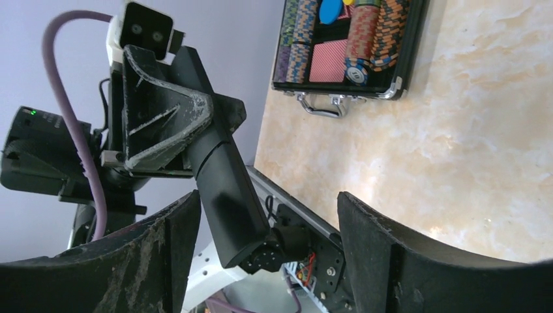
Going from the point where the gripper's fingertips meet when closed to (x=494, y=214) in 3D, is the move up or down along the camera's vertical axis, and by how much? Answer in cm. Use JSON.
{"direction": "down", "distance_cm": 3.5}

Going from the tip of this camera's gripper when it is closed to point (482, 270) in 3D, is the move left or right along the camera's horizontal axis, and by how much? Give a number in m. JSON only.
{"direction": "right", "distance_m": 0.038}

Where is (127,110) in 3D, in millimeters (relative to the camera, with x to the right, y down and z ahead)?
(-105, -34, 197)

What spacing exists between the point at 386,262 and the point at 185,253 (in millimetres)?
81

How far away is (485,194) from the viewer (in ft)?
0.920

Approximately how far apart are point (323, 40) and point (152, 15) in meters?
0.307

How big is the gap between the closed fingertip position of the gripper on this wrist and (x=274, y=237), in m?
0.309

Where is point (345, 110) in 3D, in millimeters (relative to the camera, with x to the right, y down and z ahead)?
(110, -76, 450)

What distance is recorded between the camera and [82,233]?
27.7cm

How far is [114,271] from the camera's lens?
6.7 centimetres

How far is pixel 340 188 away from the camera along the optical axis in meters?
0.453

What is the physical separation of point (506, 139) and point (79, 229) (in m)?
0.425

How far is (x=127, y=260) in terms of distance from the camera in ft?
0.241

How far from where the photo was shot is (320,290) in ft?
1.530

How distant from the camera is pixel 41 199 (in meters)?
0.559

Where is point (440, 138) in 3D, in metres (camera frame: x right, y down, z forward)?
(0.188, -0.023, 0.321)

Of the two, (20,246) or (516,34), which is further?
(20,246)

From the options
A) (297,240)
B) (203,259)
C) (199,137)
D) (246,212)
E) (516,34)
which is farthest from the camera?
(297,240)

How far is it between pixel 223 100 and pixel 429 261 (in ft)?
0.465

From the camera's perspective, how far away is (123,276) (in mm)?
72

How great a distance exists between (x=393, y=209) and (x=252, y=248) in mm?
287

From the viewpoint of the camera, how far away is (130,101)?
0.659 feet

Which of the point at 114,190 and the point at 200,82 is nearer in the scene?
the point at 200,82

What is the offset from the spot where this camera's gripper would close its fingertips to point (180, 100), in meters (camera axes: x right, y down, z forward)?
(-0.055, -0.056, 0.024)

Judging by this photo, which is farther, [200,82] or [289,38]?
[289,38]

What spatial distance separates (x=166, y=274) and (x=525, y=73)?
0.335 metres

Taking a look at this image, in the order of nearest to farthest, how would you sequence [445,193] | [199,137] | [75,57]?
[199,137] < [445,193] < [75,57]
